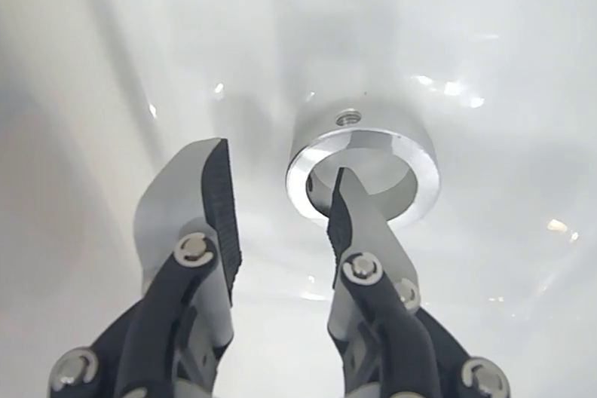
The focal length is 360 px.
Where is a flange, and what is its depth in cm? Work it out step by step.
Pixel: (375, 140)
Edges: (290, 160), (437, 166)
Apparent size = sqrt((437 - 290)^2 + (166 - 160)^2) = 147 px
Real size: about 4.8 cm
Distance from the camera = focal length * real size / apparent size = 360 * 4.8 / 147 = 11.8 cm
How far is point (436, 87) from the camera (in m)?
0.110
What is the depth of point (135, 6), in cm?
10.8
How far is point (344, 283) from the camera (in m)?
0.083
